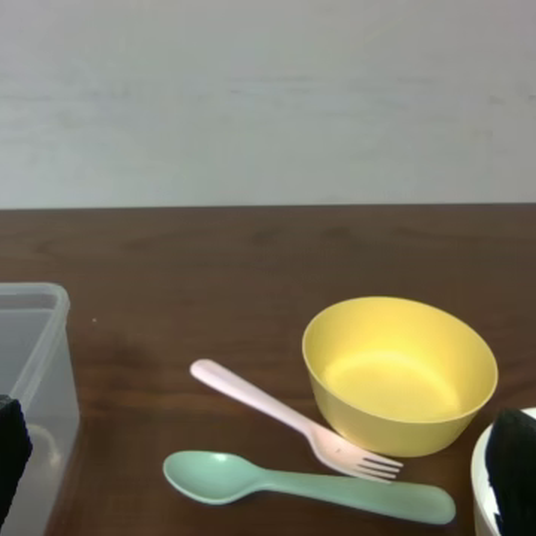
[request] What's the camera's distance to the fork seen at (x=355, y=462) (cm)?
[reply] Approx. 28.5 cm
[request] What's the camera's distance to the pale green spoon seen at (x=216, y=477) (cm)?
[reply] Approx. 27.2 cm
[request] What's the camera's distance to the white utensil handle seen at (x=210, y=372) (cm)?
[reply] Approx. 35.1 cm
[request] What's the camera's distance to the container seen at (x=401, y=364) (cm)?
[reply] Approx. 35.8 cm
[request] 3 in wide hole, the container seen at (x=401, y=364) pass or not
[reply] No
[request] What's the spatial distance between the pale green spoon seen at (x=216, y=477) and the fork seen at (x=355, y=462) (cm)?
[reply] Approx. 8.2 cm
